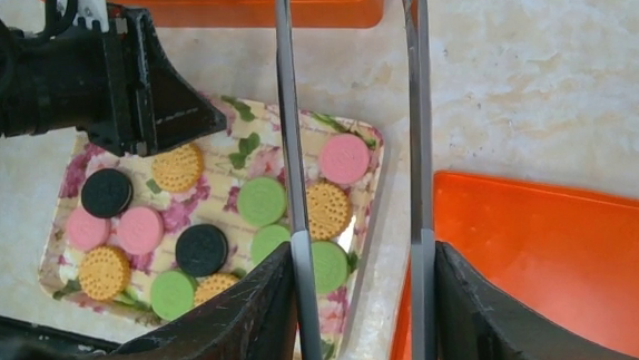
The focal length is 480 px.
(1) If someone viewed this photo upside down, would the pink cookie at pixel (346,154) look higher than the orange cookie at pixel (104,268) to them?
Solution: no
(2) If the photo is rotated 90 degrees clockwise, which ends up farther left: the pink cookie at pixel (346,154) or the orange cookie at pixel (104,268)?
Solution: the orange cookie
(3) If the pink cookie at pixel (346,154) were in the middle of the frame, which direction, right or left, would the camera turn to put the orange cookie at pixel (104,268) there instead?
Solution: left
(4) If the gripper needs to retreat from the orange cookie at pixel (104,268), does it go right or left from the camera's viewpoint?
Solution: right
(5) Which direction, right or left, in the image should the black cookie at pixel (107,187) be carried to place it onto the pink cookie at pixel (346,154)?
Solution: right
